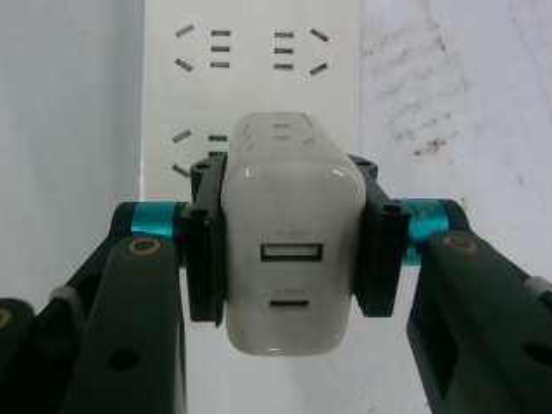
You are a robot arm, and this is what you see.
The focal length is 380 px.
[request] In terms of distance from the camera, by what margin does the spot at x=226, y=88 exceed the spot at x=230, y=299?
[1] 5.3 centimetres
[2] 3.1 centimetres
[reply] [1] 5.3 centimetres
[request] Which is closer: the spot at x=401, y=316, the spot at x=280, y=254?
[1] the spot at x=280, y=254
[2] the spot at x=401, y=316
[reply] [1] the spot at x=280, y=254
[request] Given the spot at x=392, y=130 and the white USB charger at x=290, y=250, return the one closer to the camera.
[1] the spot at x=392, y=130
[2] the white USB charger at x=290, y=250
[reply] [2] the white USB charger at x=290, y=250
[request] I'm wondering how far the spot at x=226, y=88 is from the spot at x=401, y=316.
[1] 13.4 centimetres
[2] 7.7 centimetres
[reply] [1] 13.4 centimetres
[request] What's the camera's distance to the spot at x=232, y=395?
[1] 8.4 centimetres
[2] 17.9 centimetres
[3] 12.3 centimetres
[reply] [2] 17.9 centimetres
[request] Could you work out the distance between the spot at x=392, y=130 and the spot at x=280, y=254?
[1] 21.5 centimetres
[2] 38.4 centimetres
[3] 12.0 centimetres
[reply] [3] 12.0 centimetres
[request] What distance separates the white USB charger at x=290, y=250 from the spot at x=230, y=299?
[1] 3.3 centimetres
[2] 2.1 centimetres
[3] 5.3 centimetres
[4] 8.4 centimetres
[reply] [2] 2.1 centimetres
